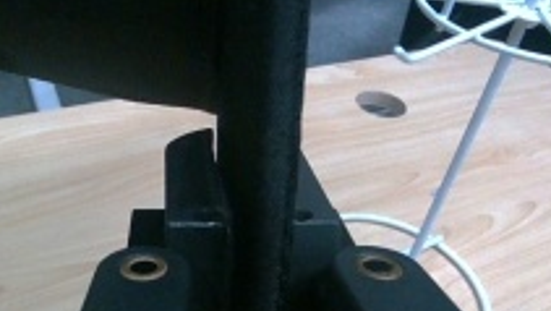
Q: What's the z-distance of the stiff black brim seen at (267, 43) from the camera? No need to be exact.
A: The camera is 6 centimetres from the stiff black brim seen at (267, 43).
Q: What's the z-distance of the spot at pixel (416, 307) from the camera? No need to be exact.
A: The camera is 7 centimetres from the spot at pixel (416, 307).
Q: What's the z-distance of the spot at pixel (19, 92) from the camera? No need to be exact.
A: The camera is 152 centimetres from the spot at pixel (19, 92).
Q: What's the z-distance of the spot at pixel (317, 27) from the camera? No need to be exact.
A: The camera is 215 centimetres from the spot at pixel (317, 27).
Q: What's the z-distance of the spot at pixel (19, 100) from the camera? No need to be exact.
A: The camera is 149 centimetres from the spot at pixel (19, 100).
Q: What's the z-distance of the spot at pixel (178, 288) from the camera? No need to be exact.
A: The camera is 7 centimetres from the spot at pixel (178, 288).
